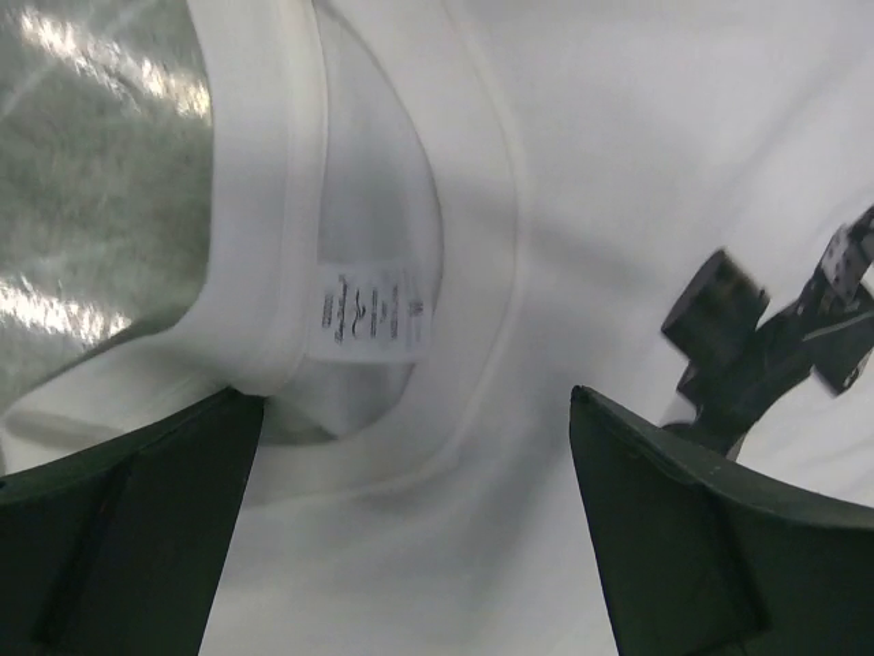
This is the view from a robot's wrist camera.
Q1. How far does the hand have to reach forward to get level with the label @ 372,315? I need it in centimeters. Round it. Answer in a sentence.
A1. The fingertips would come level with the label @ 372,315 after a forward move of 2 centimeters.

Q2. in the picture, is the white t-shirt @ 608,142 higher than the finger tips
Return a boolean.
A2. True.

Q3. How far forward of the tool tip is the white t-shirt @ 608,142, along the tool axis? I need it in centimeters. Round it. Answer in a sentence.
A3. The along-axis distance from the fingertips to the white t-shirt @ 608,142 works out to 7 centimeters.

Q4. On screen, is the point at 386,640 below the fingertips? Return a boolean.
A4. True.

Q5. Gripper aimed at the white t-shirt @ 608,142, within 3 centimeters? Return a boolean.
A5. False

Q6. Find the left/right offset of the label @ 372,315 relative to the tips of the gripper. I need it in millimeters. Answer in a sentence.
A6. Compared with the fingertips, the label @ 372,315 sits off to the side by 13 millimeters left.

